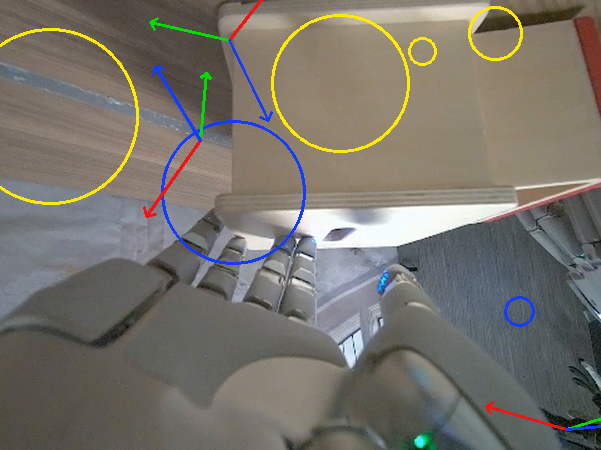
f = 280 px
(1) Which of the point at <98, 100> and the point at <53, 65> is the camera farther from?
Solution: point at <98, 100>
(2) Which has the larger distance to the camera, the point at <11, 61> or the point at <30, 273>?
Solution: point at <30, 273>
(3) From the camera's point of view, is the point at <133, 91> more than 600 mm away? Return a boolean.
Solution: false
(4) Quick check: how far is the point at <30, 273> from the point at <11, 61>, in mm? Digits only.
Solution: 373
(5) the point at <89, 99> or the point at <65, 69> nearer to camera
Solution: point at <65, 69>
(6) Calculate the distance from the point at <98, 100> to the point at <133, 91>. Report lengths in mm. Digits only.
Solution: 41
